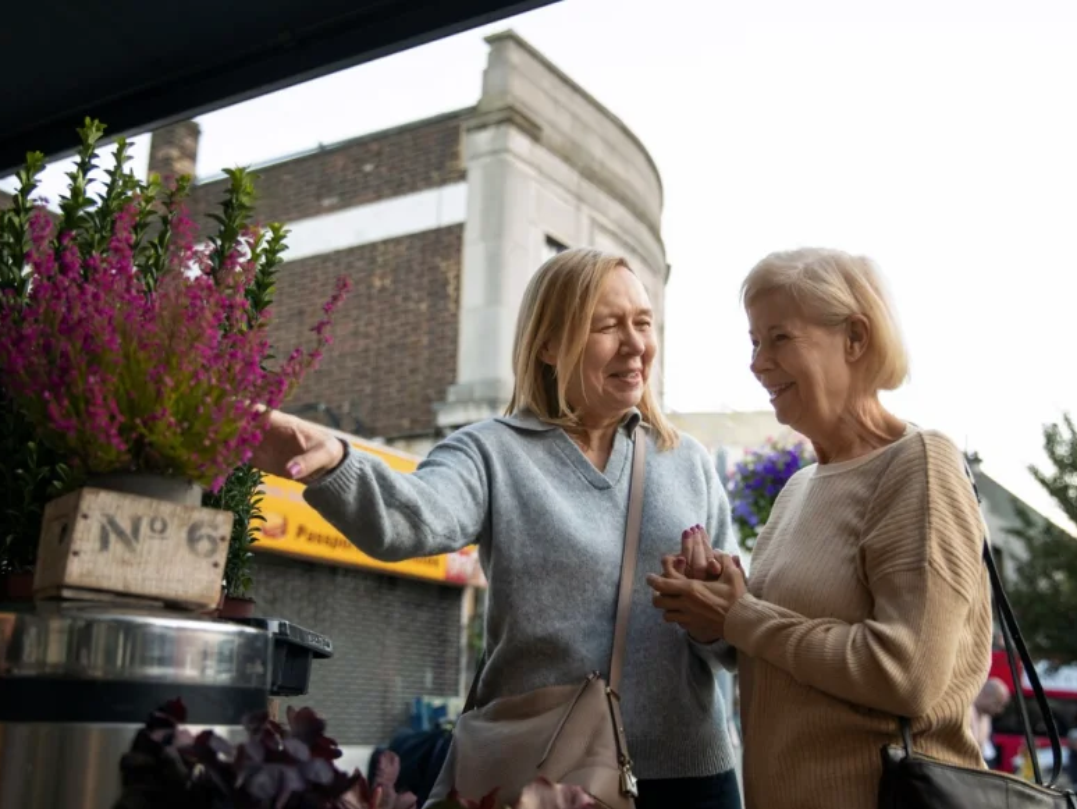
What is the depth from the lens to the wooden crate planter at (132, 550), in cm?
130.2
